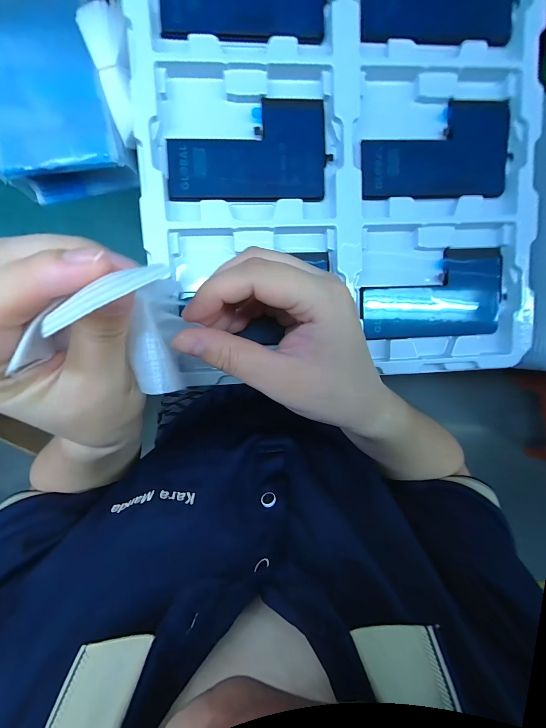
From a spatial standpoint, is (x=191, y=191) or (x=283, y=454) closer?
(x=191, y=191)

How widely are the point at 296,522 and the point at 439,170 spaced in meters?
0.279

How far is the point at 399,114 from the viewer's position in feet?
0.680

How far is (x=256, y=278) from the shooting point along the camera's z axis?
0.130 meters

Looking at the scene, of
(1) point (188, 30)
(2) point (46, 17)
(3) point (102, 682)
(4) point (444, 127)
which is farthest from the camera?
(2) point (46, 17)

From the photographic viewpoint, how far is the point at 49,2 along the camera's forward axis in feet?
0.926

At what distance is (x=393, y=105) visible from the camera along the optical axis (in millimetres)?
206

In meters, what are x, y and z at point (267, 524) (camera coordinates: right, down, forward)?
(-0.004, 0.116, 0.207)

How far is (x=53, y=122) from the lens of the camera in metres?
0.290

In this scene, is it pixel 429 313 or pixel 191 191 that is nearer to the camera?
pixel 191 191

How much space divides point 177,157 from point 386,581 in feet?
0.987

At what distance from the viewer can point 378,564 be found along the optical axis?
17.7 centimetres

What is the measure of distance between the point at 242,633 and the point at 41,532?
6.21 inches

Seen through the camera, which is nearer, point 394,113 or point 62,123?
point 394,113

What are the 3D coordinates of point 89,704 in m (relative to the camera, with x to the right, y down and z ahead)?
(-0.079, 0.147, 0.124)

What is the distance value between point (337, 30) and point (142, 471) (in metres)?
0.365

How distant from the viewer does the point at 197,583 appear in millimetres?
149

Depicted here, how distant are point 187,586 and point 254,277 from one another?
0.158 m

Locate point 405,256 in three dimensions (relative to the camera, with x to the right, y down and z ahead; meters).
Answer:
(0.102, -0.083, 0.220)

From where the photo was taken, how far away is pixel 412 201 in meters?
0.210

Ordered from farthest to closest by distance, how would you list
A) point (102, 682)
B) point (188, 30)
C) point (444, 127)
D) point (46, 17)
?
point (46, 17) → point (444, 127) → point (188, 30) → point (102, 682)

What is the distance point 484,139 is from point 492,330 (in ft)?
0.471

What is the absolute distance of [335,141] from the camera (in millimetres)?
206
